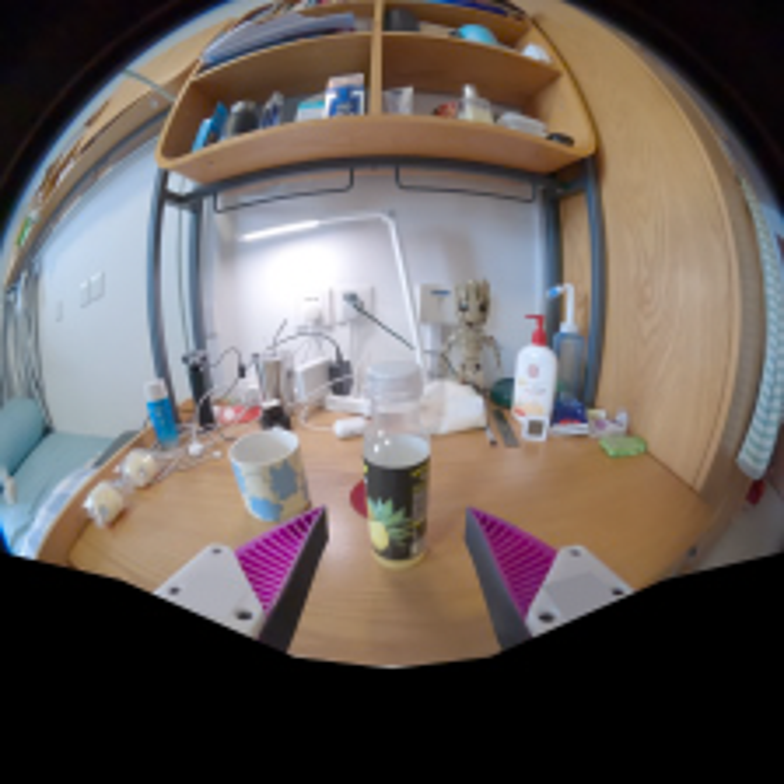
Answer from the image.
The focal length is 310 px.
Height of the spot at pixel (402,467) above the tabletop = 12.1 cm
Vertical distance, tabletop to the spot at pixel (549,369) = 11.0 cm
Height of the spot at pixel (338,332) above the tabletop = 14.3 cm
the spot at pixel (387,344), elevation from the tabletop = 10.9 cm
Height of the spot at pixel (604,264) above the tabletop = 30.7 cm
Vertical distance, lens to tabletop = 23.9 cm
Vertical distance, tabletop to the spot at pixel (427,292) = 22.6 cm
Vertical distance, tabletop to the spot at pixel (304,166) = 49.3 cm
